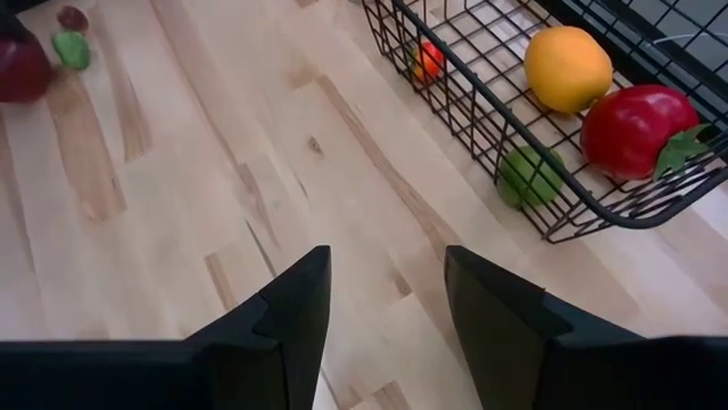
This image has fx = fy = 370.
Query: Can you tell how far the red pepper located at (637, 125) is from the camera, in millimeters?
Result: Maybe 249 mm.
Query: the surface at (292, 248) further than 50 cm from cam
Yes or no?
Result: no
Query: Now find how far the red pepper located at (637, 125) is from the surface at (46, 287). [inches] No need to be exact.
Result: Roughly 19 in.
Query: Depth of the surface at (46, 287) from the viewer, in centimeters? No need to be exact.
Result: Roughly 30 cm from the viewpoint.
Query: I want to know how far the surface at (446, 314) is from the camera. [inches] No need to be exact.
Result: Approximately 11 in.
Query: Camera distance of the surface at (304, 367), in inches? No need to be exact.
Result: Around 3 in.
